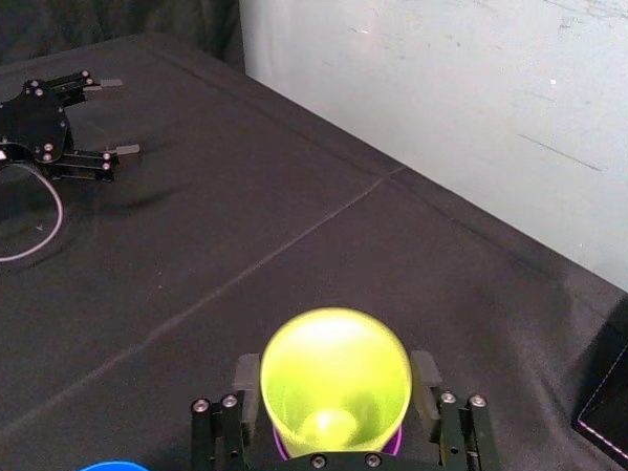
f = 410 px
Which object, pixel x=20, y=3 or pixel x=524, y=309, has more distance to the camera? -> Pixel x=20, y=3
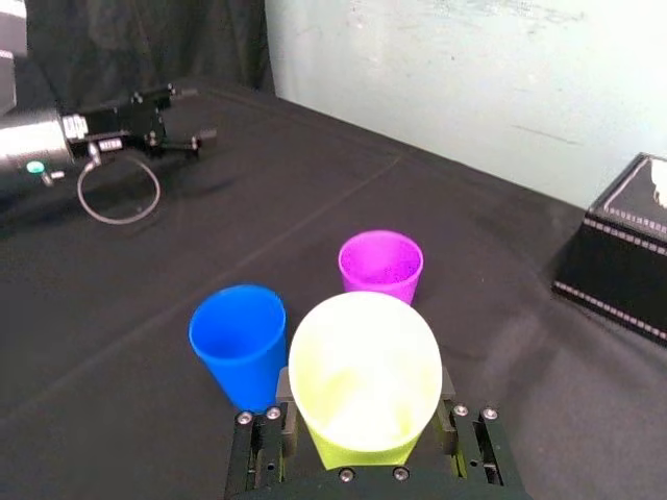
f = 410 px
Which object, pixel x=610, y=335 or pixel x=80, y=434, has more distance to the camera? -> Pixel x=610, y=335
